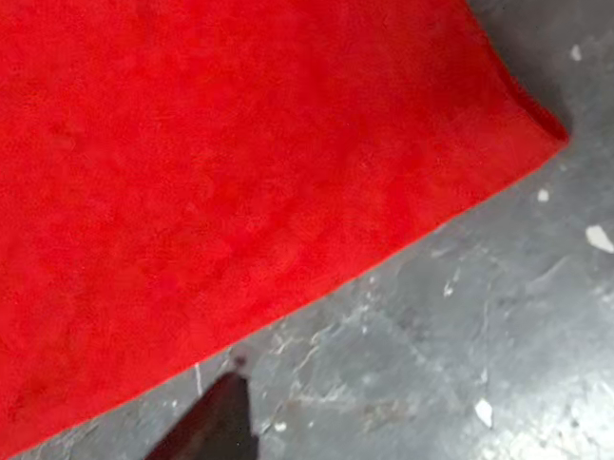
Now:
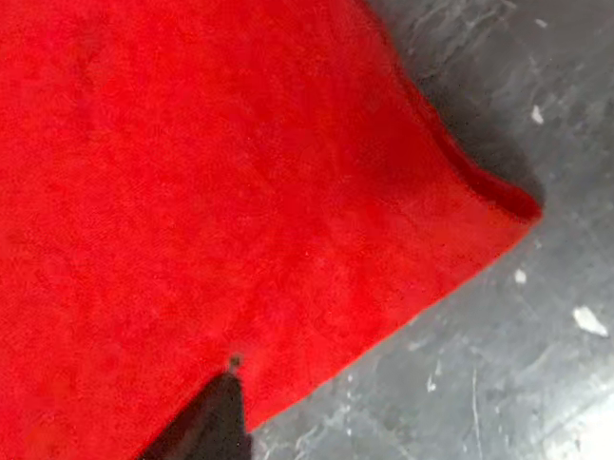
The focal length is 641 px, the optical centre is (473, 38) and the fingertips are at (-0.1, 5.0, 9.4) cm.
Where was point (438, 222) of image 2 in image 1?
[477, 141]
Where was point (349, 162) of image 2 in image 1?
[402, 80]
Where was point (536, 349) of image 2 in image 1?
[549, 261]
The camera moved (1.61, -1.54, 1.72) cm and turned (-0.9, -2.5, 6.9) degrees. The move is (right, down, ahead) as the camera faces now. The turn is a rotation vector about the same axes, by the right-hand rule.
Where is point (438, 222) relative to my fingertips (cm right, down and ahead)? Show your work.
Same point in image 1: (477, 141)
Lens distortion: small
With the camera's turn undone = (477, 141) rotated by (0.9, 2.5, -6.9) degrees = (517, 128)
Parallax in y = 128 - 222 = -94 px
Pixels from centre = 128 - 38 = 90 px
Depth = (focal length * move down - pixels from centre * move ahead) / parallax = (641 * (-1.54) - 90 * 1.72) / (-94) = (-987.14 - 154.8) / (-94) = -1141.94 / (-94) = 12.1 cm
Right of the camera ≈ -0.7 cm
Down from the camera ≈ 3.3 cm
Offset = (right, down, depth) - fingertips = (-0.7, 3.3, 12.1) - (-0.1, 5.0, 9.4) = (-0.6, -1.7, 2.7) cm
Between the fingers? no
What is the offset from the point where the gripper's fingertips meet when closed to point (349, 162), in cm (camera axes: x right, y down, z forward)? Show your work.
Same point in image 1: (402, 80)
Lens distortion: small
With the camera's turn undone = (402, 80) rotated by (0.9, 2.5, -6.9) degrees = (435, 76)
Parallax in x = 435 - 349 = 86 px
Pixels from centre = 435 - 473 = -38 px
Depth = (focal length * move right - pixels from centre * move ahead) / parallax = (641 * 1.61 - (-38) * 1.72) / 86 = (1032.01 - (-65.36)) / 86 = 1097.37 / 86 = 12.8 cm
Right of the camera ≈ -2.5 cm
Down from the camera ≈ 2.3 cm
Offset = (right, down, depth) - fingertips = (-2.5, 2.3, 12.8) - (-0.1, 5.0, 9.4) = (-2.4, -2.7, 3.4) cm
Between the fingers? no
